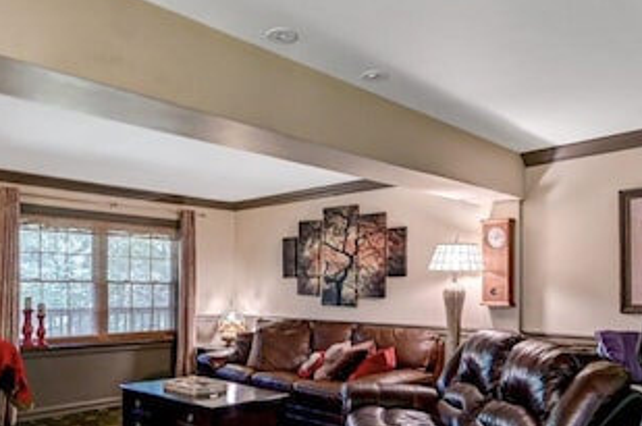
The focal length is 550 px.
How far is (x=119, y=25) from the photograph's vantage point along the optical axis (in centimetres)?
227

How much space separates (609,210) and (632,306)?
72 cm

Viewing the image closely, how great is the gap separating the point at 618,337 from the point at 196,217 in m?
4.71

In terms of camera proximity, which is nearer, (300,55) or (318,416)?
(300,55)

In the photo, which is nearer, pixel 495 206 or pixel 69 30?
pixel 69 30

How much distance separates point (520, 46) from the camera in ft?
9.43

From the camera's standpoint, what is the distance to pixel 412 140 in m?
3.74

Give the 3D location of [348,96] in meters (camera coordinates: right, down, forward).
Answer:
(0.14, -0.64, 3.29)

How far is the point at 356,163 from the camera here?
138 inches

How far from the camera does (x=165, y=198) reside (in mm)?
6522

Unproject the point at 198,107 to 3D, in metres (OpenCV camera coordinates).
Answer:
(-0.55, -0.45, 2.49)

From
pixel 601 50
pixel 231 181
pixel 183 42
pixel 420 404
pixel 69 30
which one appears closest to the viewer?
pixel 69 30

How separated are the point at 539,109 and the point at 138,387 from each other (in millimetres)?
3590

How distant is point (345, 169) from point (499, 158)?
154 cm

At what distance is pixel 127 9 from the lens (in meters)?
2.31

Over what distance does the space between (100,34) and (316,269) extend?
436 centimetres

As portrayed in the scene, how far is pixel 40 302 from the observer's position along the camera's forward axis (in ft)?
17.8

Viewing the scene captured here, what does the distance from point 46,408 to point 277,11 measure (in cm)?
463

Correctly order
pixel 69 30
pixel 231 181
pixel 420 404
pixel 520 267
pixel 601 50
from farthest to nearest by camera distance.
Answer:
1. pixel 231 181
2. pixel 520 267
3. pixel 420 404
4. pixel 601 50
5. pixel 69 30

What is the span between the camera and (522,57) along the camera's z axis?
118 inches

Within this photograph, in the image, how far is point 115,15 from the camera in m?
2.26

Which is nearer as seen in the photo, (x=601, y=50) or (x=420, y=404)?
(x=601, y=50)

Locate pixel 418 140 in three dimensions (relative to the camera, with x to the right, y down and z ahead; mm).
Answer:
(619, -449, 3794)
